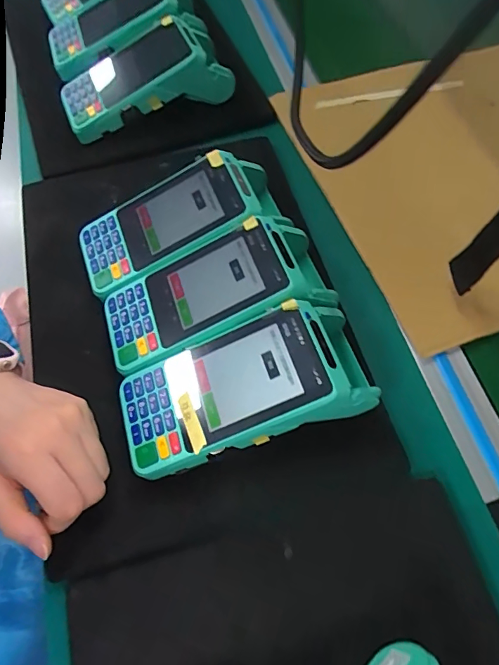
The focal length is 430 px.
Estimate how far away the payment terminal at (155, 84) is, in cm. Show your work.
Edges: (68, 122), (233, 72)
Real size: about 18.2 cm
Size in pixels = sqrt((233 - 68)^2 + (122 - 72)^2) = 172 px
Depth = focal length * real size / size in pixels = 430 * 18.2 / 172 = 45.5 cm
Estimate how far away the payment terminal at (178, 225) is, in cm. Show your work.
Edges: (83, 262), (265, 172)
Real size: about 17.4 cm
Size in pixels = sqrt((265 - 83)^2 + (262 - 172)^2) = 203 px
Depth = focal length * real size / size in pixels = 430 * 17.4 / 203 = 36.9 cm
